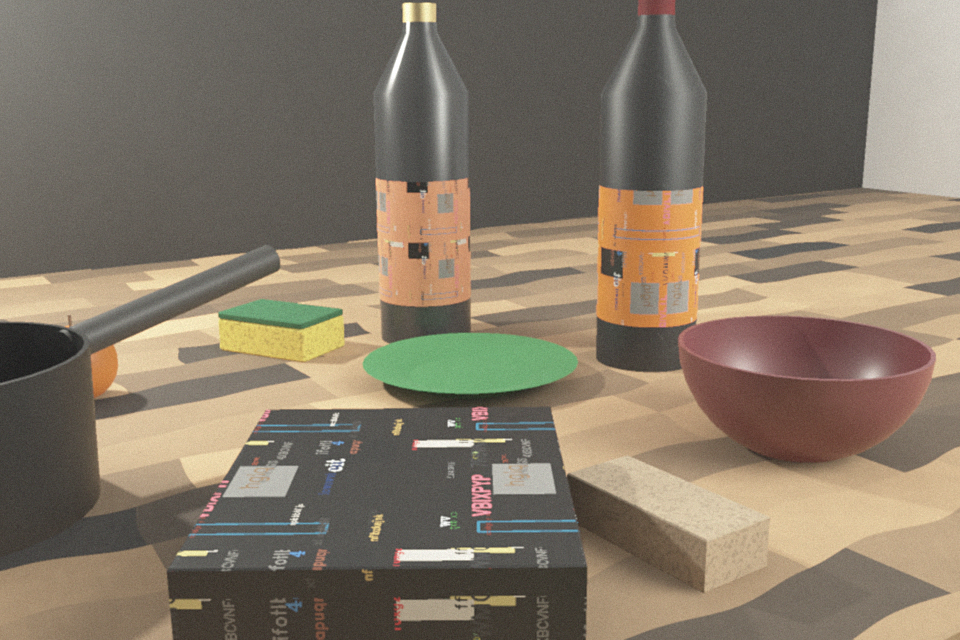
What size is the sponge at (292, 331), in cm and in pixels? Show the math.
True size ~ 11.6 cm
Endpoints: (218, 323), (343, 338)
Size in pixels = sqrt((343 - 218)**2 + (338 - 323)**2) = 126 px
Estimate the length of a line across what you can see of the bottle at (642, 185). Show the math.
True size ~ 8.5 cm
Endpoints: (599, 184), (702, 187)
Size in pixels = sqrt((702 - 599)**2 + (187 - 184)**2) = 103 px
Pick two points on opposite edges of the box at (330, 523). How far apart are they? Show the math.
True size ~ 16.8 cm
Endpoints: (196, 523), (577, 523)
Size in pixels = 577 - 196 = 381 px
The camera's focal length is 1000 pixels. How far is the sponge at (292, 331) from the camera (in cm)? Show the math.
Depth = focal length * true size / size in pixels = 1000 * 11.6 / 126 = 92.1 cm
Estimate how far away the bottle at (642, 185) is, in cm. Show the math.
Depth = focal length * true size / size in pixels = 1000 * 8.5 / 103 = 82.5 cm
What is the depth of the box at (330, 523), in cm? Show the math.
Depth = focal length * true size / size in pixels = 1000 * 16.8 / 381 = 44.1 cm
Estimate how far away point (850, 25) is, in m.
2.056
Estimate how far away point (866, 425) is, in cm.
61.6
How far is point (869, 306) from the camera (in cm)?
109.2
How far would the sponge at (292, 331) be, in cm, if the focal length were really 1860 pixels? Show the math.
Depth = focal length * true size / size in pixels = 1860 * 11.6 / 126 = 171.2 cm
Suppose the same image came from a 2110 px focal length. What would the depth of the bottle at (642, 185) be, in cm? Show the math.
Depth = focal length * true size / size in pixels = 2110 * 8.5 / 103 = 174.1 cm
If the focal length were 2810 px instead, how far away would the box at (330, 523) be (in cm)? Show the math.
Depth = focal length * true size / size in pixels = 2810 * 16.8 / 381 = 123.9 cm
